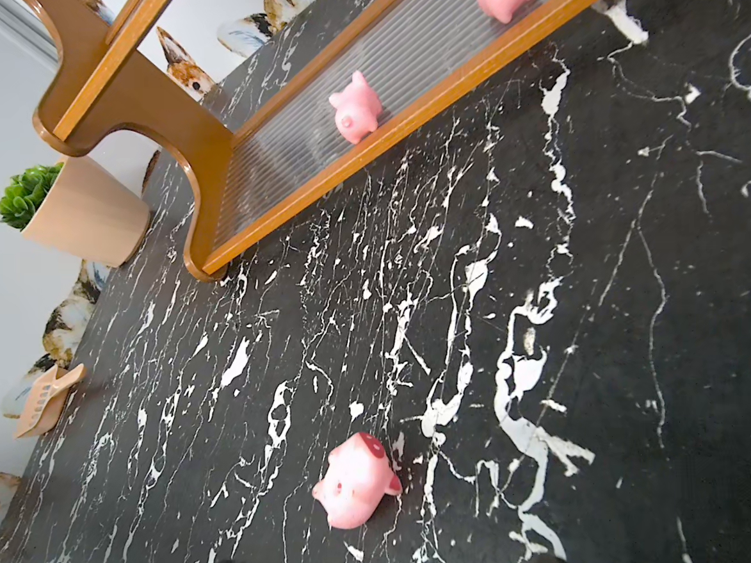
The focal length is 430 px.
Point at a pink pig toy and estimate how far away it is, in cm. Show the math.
Location: (360, 477)
Opposite edges: (323, 505), (387, 457)
Apparent size = √((387 - 323)² + (505 - 457)²) = 80 px
Physical size ≈ 3.9 cm
Distance from the camera = focal length · physical size / apparent size = 430 · 3.9 / 80 = 21.0 cm
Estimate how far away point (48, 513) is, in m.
0.490
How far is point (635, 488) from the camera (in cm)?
15.6
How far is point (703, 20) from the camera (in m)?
0.205
